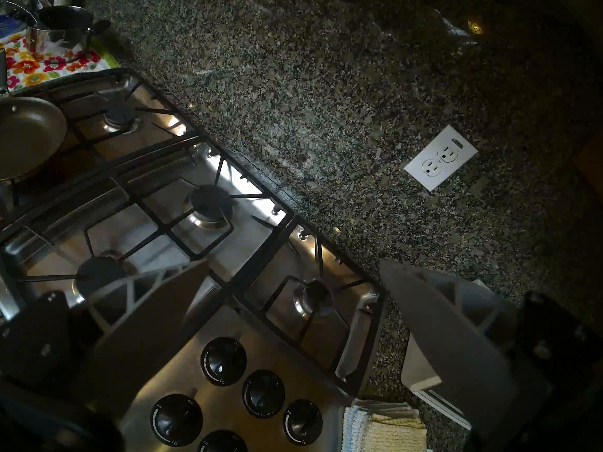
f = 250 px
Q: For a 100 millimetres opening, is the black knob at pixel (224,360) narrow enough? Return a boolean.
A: true
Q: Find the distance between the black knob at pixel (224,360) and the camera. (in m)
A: around 0.342 metres
